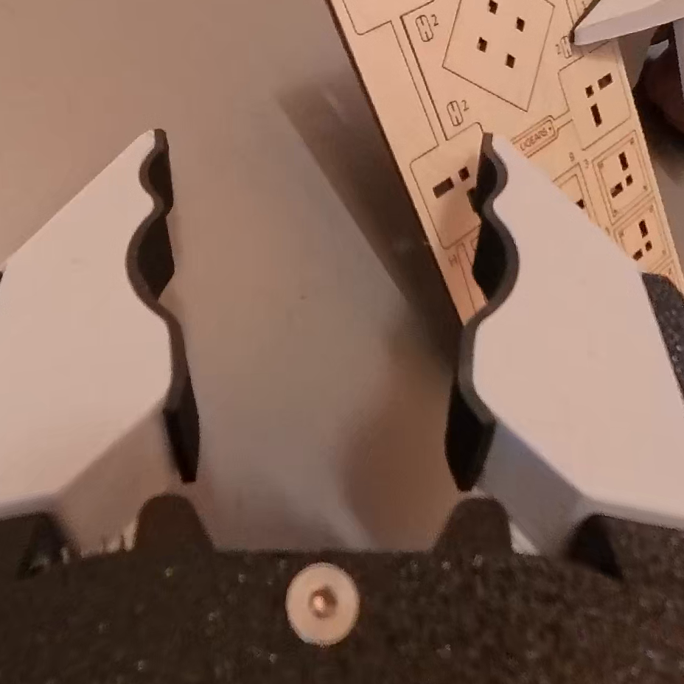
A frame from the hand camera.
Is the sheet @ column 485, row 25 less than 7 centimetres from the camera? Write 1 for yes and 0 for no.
0
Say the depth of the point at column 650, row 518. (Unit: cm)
6.8 centimetres from the camera.
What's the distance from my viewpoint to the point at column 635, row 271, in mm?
Roughly 93 millimetres from the viewpoint.
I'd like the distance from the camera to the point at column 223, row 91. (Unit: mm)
Depth: 168 millimetres.
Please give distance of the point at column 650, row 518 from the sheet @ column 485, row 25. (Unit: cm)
About 12.4 centimetres.
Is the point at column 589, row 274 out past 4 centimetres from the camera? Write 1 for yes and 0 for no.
1
